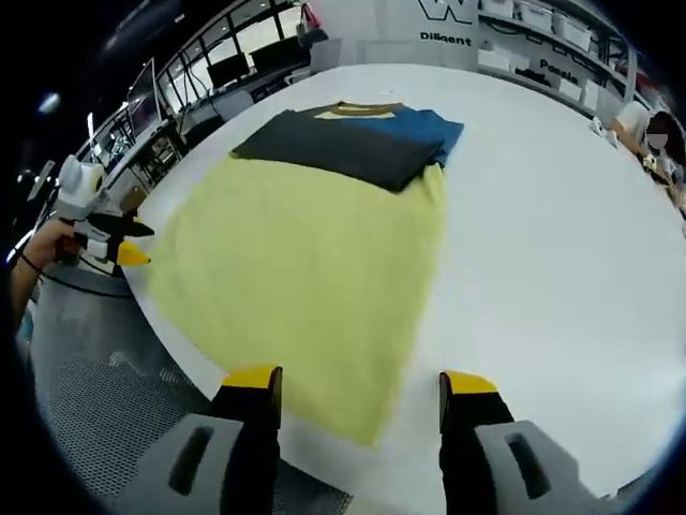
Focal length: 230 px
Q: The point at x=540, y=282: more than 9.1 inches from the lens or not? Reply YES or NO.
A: NO
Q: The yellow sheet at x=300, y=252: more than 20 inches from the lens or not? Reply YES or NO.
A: NO
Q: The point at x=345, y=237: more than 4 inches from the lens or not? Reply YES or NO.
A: YES
